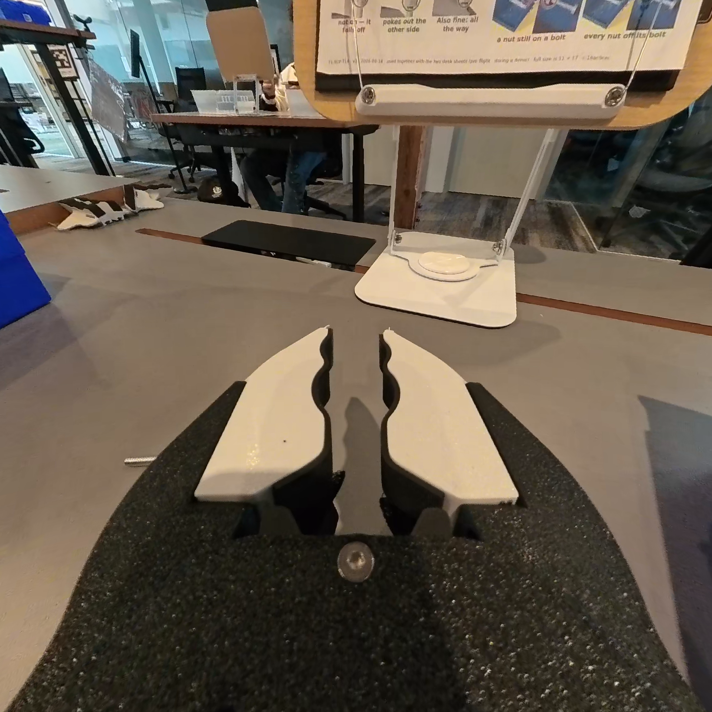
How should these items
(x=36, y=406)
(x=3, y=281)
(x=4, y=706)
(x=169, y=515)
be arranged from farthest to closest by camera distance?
(x=3, y=281)
(x=36, y=406)
(x=4, y=706)
(x=169, y=515)

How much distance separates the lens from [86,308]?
12.15 inches

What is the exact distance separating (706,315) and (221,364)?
470mm

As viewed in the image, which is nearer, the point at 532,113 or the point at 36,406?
the point at 36,406

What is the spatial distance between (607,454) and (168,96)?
5.46 metres

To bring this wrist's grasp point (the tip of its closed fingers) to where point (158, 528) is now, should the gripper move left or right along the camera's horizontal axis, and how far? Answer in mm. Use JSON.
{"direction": "left", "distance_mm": 37}

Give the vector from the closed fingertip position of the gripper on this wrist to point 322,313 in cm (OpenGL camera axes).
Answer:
(-3.5, 3.3, -16.1)

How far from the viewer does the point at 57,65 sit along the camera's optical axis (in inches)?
86.80

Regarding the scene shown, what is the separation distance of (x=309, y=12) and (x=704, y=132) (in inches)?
108.63

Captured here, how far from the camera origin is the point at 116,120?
2.35 meters

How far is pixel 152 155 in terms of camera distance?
4.41 metres

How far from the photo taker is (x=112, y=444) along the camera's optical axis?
19.0 centimetres

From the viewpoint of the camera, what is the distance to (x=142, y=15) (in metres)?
3.33

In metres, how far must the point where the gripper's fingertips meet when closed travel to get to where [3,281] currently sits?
0.36

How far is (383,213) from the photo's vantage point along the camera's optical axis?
8.817 ft

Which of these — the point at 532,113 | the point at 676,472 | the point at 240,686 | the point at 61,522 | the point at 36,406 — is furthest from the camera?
the point at 532,113

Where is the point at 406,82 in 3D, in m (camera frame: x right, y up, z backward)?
(0.044, 0.237, -0.259)

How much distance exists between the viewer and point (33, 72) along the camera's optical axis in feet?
13.22

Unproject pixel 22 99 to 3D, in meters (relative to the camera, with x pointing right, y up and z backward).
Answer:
(-4.660, 3.573, -4.168)

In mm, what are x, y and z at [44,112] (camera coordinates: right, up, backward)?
(-4518, 3529, -4330)

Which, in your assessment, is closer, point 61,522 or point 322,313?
point 61,522

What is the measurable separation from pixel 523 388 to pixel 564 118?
0.23 meters

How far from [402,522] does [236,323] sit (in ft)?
0.75

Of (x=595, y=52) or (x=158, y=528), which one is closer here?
(x=158, y=528)

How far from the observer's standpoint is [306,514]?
159mm

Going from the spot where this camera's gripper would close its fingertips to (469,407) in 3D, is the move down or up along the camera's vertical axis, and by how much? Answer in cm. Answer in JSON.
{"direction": "down", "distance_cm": 2.5}
